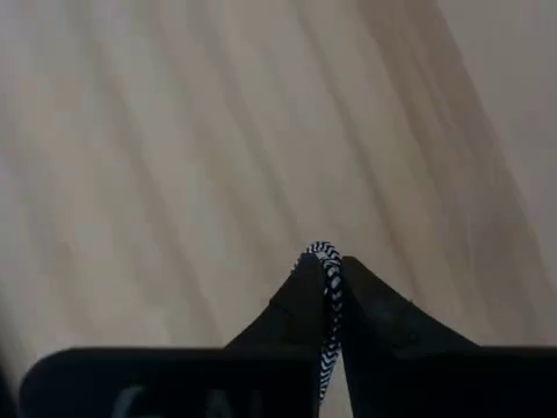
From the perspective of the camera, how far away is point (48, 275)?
0.647 ft

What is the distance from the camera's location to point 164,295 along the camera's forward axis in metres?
0.179

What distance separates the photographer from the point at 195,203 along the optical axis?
0.562ft

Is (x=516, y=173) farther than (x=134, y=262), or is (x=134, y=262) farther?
(x=134, y=262)

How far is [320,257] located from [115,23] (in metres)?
0.149

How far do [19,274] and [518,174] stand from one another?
24.0cm

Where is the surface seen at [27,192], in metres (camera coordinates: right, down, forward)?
(-0.127, -0.008, 0.197)

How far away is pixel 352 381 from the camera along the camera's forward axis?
83mm

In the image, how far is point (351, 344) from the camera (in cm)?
8.3

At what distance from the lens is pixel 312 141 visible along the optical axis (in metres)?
0.155

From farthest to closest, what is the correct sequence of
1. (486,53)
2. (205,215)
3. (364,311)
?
(205,215) → (486,53) → (364,311)

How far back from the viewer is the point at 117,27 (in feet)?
0.575

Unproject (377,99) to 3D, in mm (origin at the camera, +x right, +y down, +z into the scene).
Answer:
(39, -43, 147)

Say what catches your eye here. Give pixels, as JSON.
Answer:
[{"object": "black-and-white braided cable", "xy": [326, 265]}]

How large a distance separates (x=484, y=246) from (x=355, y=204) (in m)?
0.052

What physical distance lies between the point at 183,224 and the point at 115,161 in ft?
0.148

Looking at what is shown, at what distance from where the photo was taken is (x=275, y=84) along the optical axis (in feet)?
0.516

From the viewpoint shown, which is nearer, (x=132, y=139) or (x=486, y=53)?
(x=486, y=53)
